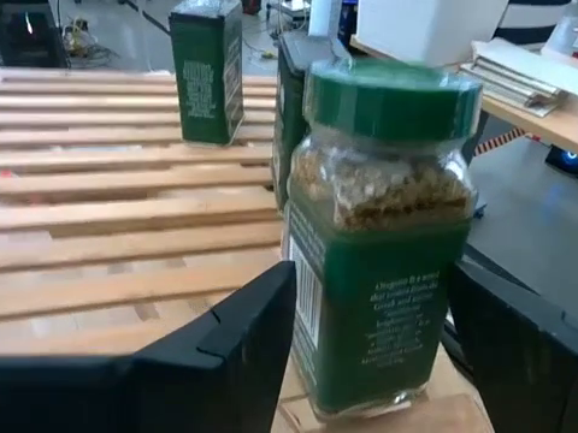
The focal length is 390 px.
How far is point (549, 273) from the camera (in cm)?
173.9
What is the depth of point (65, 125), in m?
0.257
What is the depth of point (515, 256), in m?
1.793
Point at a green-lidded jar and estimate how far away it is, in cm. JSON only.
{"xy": [379, 206], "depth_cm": 8.5}
